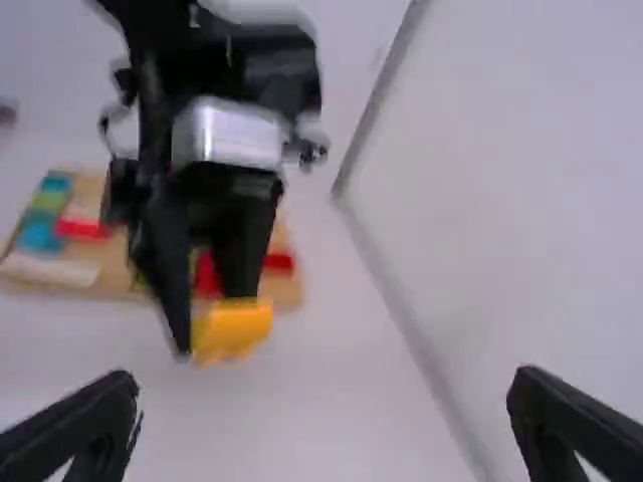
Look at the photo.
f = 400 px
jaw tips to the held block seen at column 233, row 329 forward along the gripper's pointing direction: 7.3 centimeters.
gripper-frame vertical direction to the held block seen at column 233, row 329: Down.
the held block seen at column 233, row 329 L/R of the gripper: Left.
